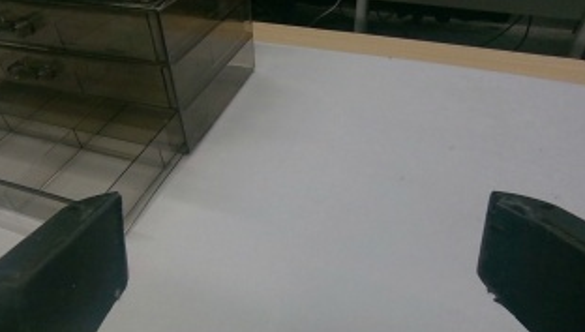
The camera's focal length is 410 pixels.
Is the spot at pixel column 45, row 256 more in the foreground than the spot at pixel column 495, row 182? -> Yes
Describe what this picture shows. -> Two dark gripper fingers reach over a mostly empty white surface, with a smoky see-through drawer unit on the left that has its bottom drawer open.
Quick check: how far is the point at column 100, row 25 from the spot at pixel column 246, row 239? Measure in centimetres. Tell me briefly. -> About 15.6cm, straight-line.
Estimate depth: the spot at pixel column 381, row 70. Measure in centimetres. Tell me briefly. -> I'd say 38.7cm.
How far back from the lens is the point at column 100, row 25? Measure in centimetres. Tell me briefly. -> It's about 24.2cm away.
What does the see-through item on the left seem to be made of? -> Tinted clear plastic
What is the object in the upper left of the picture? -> A set of drawers
